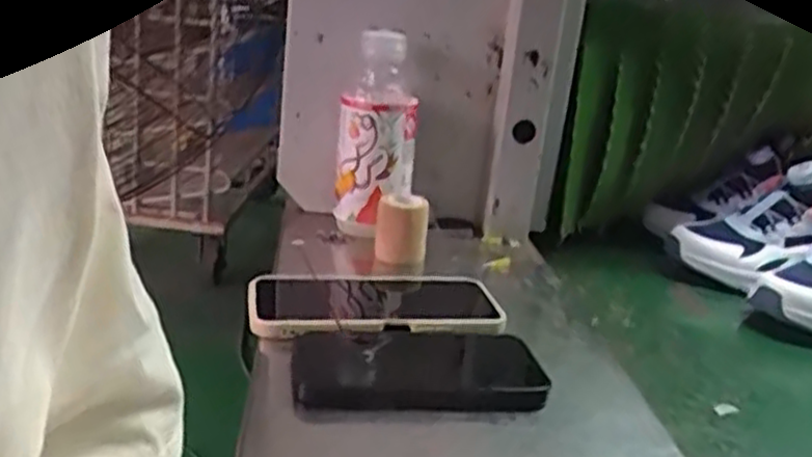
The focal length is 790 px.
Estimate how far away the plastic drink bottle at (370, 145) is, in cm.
68.1
